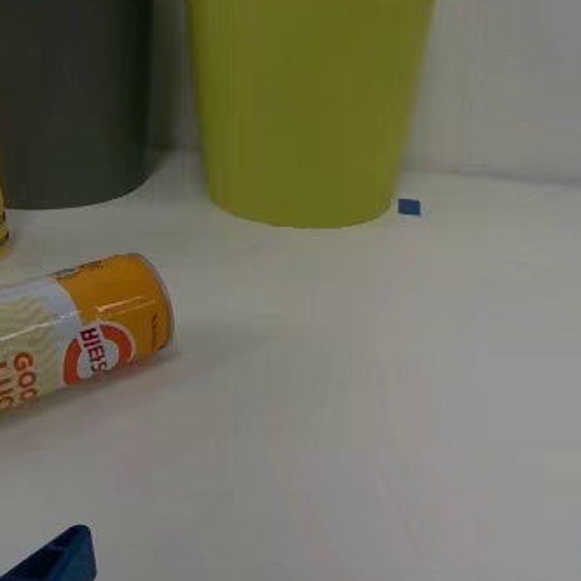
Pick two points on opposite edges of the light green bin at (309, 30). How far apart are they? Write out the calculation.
Actual size ≈ 16.4 cm
Edges: (191, 40), (421, 57)
Apparent size = sqrt((421 - 191)^2 + (57 - 40)^2) = 231 px
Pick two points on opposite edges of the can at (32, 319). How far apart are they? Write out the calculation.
Actual size ≈ 5.0 cm
Edges: (19, 282), (57, 389)
Apparent size = sqrt((57 - 19)^2 + (389 - 282)^2) = 114 px
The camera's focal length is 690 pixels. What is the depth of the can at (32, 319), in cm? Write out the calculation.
Depth = focal length * actual size / apparent size = 690 * 5.0 / 114 = 30.3 cm
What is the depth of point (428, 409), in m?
0.338
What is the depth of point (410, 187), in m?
0.628
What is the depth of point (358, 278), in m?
0.457
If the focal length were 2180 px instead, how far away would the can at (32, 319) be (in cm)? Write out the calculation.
Depth = focal length * actual size / apparent size = 2180 * 5.0 / 114 = 95.6 cm
